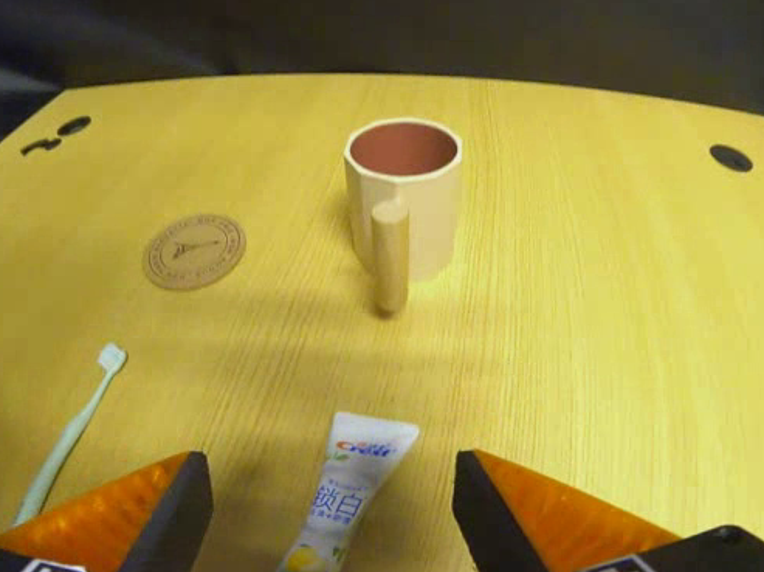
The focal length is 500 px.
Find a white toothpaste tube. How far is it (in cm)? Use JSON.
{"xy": [326, 554], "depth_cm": 21.6}
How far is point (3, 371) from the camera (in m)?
0.342
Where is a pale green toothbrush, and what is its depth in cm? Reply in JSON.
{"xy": [75, 428], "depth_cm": 29.4}
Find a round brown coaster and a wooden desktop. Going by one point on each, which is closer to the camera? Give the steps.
Round brown coaster: pixel (194, 250), depth: about 43.0 cm
Wooden desktop: pixel (653, 352), depth: about 28.4 cm
Depths: 28.4 < 43.0
Closer: wooden desktop
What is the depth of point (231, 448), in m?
0.281
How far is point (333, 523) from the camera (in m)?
0.231
